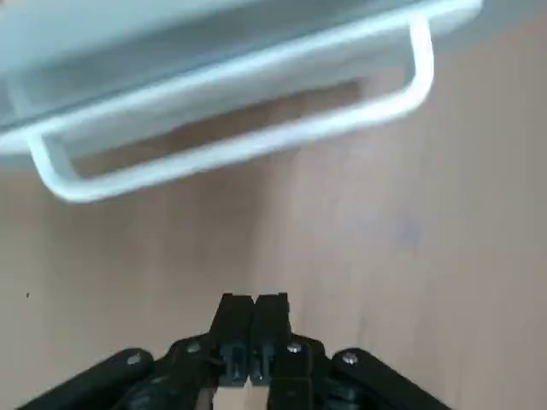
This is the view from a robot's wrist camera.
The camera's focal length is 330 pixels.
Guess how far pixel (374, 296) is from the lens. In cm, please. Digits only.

40.4

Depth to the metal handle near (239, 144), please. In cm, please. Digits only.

13.1

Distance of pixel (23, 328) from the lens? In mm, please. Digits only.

443

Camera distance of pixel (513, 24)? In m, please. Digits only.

0.351

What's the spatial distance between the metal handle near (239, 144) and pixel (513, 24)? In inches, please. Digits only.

15.2

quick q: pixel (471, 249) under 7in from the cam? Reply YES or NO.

NO

